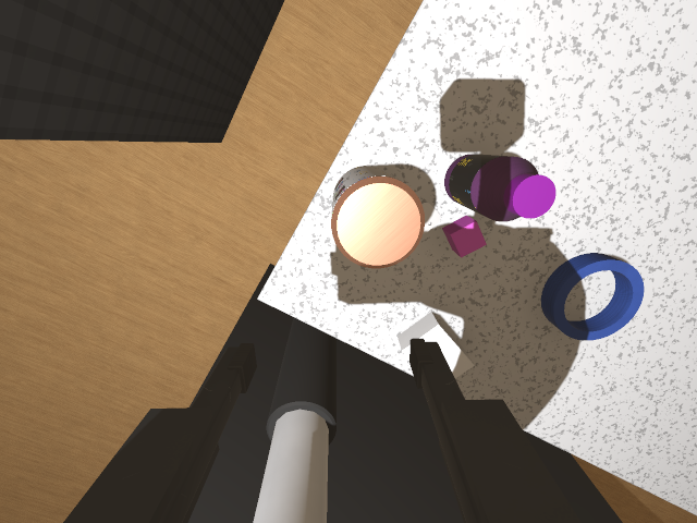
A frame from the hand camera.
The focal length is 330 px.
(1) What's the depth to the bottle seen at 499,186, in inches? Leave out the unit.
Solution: 9.5
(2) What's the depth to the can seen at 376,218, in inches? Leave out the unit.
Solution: 8.8
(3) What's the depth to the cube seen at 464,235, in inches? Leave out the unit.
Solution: 12.9
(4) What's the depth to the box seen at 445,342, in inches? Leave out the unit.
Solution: 14.4
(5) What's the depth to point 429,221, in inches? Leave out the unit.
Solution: 13.7
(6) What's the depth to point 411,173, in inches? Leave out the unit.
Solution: 13.1
